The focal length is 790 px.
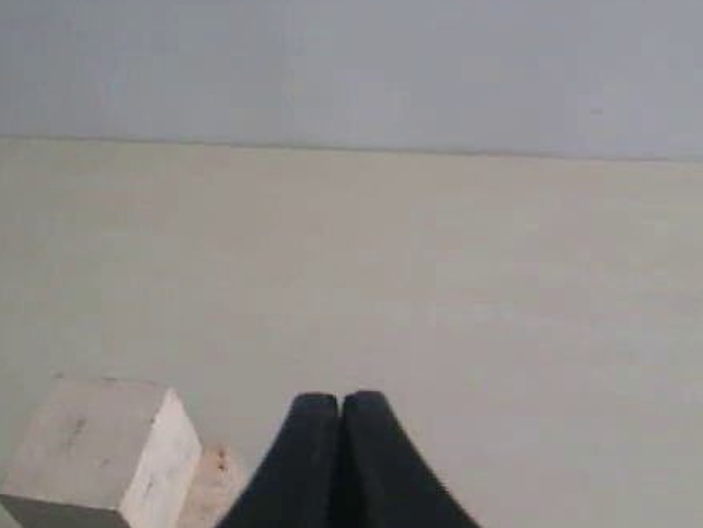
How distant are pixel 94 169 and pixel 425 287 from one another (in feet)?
1.017

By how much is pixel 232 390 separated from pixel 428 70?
266 millimetres

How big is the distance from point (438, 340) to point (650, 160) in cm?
23.3

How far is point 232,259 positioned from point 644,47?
0.320m

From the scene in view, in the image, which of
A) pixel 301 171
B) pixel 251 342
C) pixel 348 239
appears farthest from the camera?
pixel 301 171

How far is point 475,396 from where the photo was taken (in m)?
0.483

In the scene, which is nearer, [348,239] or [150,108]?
[348,239]

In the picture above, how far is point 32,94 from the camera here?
2.151 feet

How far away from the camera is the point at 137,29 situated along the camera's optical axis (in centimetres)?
58.7

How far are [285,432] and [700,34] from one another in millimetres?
508

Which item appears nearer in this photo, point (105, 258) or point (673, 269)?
point (673, 269)

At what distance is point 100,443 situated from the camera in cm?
22.2

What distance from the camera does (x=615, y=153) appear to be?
0.606 meters

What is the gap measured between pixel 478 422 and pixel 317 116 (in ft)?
0.913

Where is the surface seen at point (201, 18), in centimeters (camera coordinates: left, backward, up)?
(10.9, -56.9, 17.9)

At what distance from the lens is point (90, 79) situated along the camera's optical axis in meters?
0.633

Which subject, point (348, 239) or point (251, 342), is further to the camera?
point (348, 239)

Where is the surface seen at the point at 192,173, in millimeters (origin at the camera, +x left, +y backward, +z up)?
(132, -650, 75)

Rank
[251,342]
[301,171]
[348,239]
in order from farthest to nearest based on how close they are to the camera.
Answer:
[301,171]
[348,239]
[251,342]

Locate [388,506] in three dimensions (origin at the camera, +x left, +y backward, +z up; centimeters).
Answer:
(-0.4, -8.5, -2.6)

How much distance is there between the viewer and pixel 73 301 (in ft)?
1.853

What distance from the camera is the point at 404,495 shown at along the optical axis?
8.8cm

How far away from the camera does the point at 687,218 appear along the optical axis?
1.856 ft
